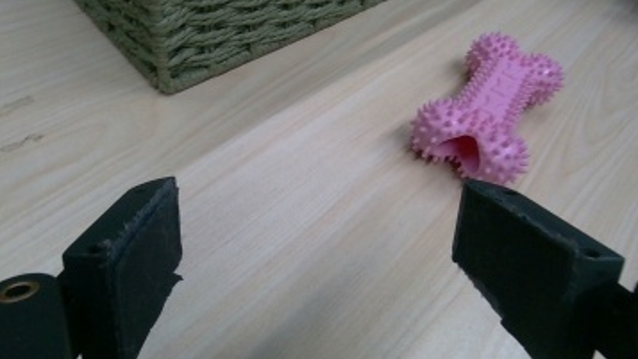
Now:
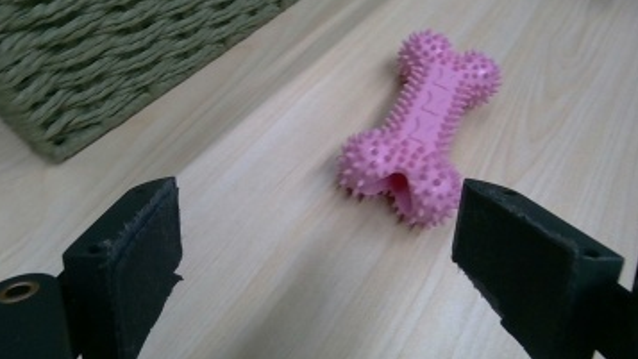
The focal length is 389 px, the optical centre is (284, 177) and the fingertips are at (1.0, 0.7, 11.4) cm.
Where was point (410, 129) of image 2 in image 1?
[480, 103]
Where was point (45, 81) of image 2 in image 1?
[183, 14]
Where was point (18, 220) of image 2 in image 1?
[133, 132]
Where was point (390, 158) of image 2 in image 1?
[463, 121]
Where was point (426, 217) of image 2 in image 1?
[492, 175]
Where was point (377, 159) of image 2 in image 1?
[452, 120]
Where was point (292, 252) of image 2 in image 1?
[364, 194]
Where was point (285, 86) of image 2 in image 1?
[363, 67]
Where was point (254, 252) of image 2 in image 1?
[329, 190]
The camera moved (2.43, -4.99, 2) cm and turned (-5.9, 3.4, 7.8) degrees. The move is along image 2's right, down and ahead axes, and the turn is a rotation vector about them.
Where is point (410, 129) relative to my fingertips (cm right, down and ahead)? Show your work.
Same point in image 1: (480, 103)
Lens distortion: small
Without the rotation = (480, 103) rotated by (5.9, -3.4, -7.8) degrees = (443, 39)
Disparity in y = 39 - 129 = -90 px
Pixels from centre = 39 - 177 = -138 px
Depth = (focal length · move down - pixels from centre · move ahead) / disparity = (389 · (-4.99) - (-138) · 2) / (-90) = (-1941.11 - (-276)) / (-90) = -1665.11 / (-90) = 18.5 cm
Right of the camera = (x - centre x) · depth / focal length = (410 - 284) · 18.5 / 389 = 6.0 cm
Down from the camera = (y - centre y) · depth / focal length = (129 - 177) · 18.5 / 389 = -2.3 cm
From the fingertips = (right, down, depth) - fingertips = (6.0, -2.3, 18.5) - (1.0, 0.7, 11.4) = (5.0, -3.0, 7.1) cm
Between the fingers? no
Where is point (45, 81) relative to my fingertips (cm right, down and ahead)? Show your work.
Same point in image 1: (183, 14)
Lens distortion: small
Without the rotation = (183, 14) rotated by (5.9, -3.4, -7.8) degrees = (127, -21)
Disparity in y = -21 - 81 = -102 px
Pixels from centre = -21 - 177 = -198 px
Depth = (focal length · move down - pixels from centre · move ahead) / disparity = (389 · (-4.99) - (-198) · 2) / (-102) = (-1941.11 - (-396)) / (-102) = -1545.11 / (-102) = 15.1 cm
Right of the camera = (x - centre x) · depth / focal length = (45 - 284) · 15.1 / 389 = -9.3 cm
Down from the camera = (y - centre y) · depth / focal length = (81 - 177) · 15.1 / 389 = -3.7 cm
From the fingertips = (right, down, depth) - fingertips = (-9.3, -3.7, 15.1) - (1.0, 0.7, 11.4) = (-10.3, -4.4, 3.7) cm
Between the fingers? no
